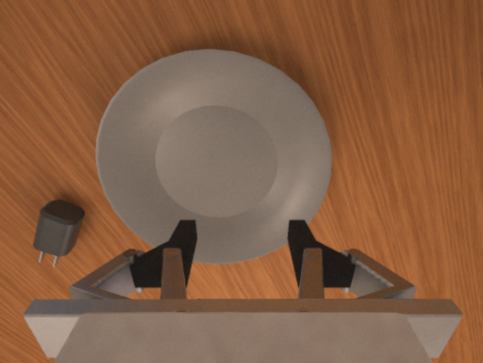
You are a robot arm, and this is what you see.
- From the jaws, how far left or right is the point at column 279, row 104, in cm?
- 2.7 centimetres right, more or less.
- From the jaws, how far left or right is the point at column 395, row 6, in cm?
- 10.4 centimetres right, more or less.
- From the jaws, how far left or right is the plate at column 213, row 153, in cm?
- 2.4 centimetres left, more or less.
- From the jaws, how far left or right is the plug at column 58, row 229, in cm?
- 15.7 centimetres left, more or less.
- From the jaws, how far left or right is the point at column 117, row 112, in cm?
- 8.9 centimetres left, more or less.
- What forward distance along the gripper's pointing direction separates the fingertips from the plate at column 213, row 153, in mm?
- 113 millimetres forward.
